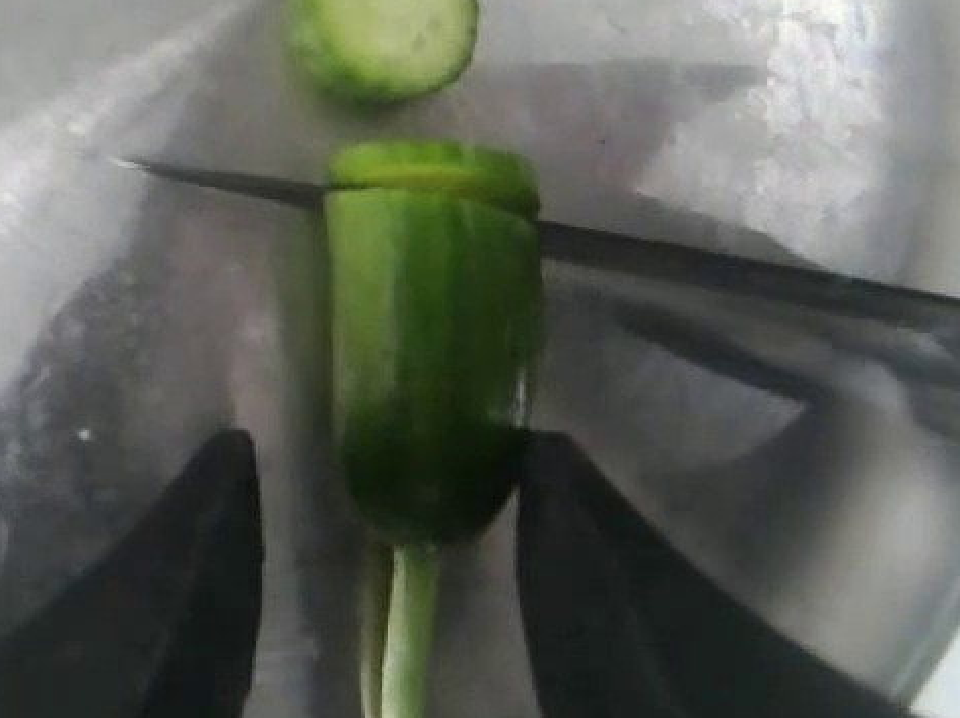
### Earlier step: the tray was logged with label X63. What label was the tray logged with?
Label X63

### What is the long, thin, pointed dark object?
It is a knife blade.

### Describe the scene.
A partly sliced cucumber lies on a shiny, greyish surface, with a blade cutting through it near one end. A cut piece sits beyond it, and a pale green stalk-like item is at the near end. Two dark gripper fingers reach in from the bottom of the view.

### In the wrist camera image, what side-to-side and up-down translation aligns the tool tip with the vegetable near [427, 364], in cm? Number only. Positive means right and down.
[0.4, -2.1]

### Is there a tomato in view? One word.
No

